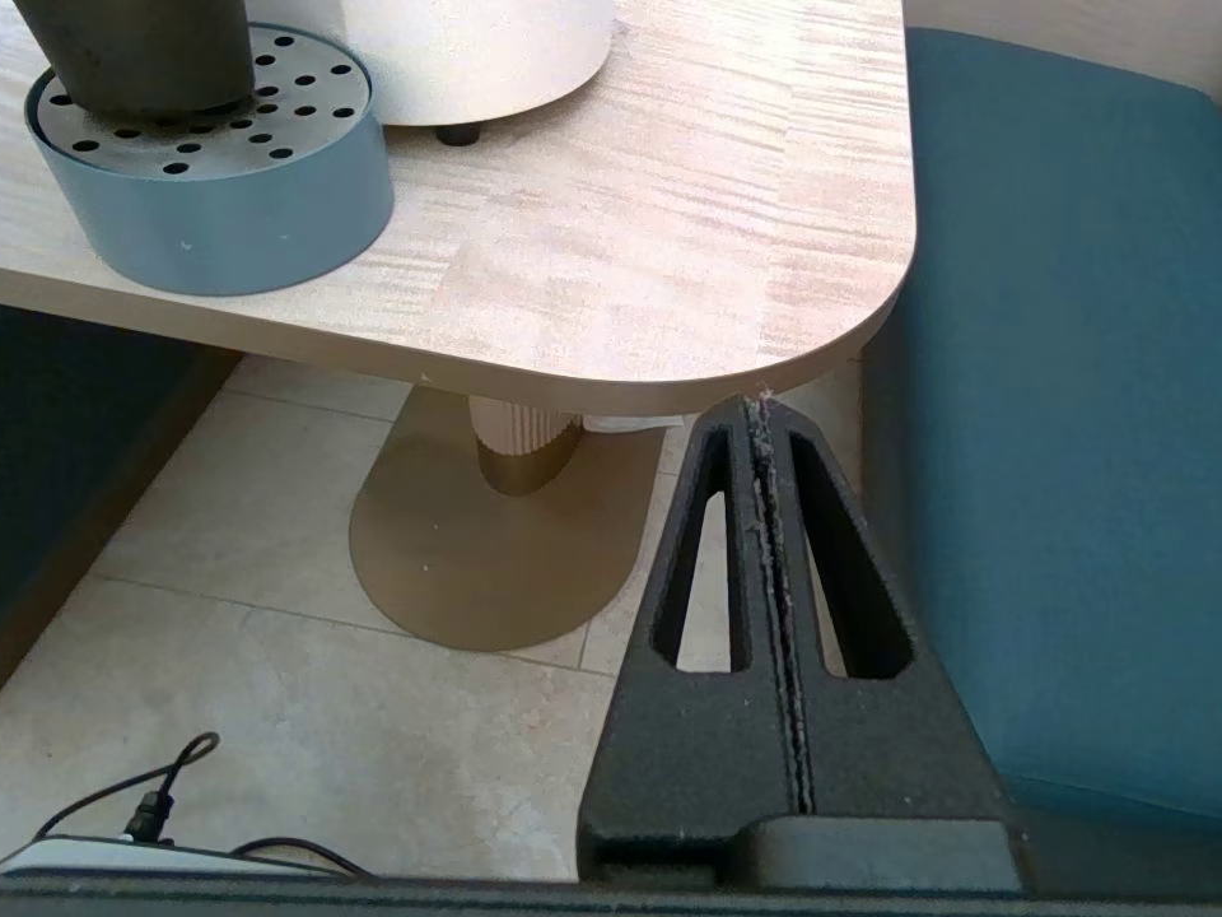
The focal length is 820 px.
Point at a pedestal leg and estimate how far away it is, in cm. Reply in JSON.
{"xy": [500, 501], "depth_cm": 116.6}
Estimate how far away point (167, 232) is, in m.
0.278
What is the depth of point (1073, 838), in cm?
58.3
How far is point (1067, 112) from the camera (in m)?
1.064
